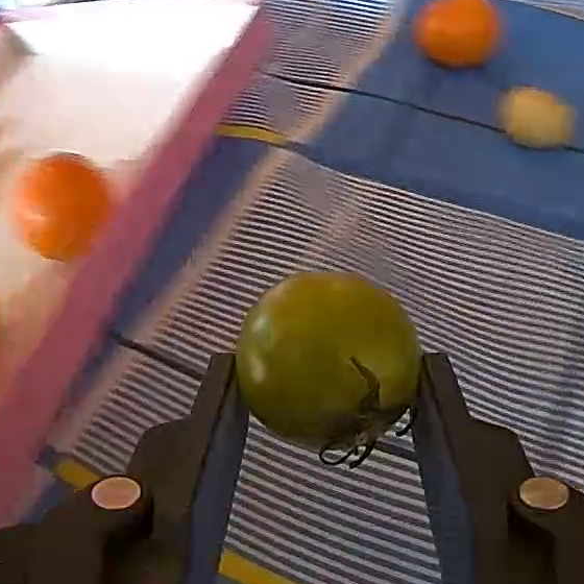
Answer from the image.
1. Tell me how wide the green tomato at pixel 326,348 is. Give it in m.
0.032m
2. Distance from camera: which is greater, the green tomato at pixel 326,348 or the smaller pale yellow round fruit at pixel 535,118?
The smaller pale yellow round fruit
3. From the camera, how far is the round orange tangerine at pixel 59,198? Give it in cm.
21.2cm
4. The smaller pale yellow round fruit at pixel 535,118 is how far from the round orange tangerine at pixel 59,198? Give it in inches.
7.3in
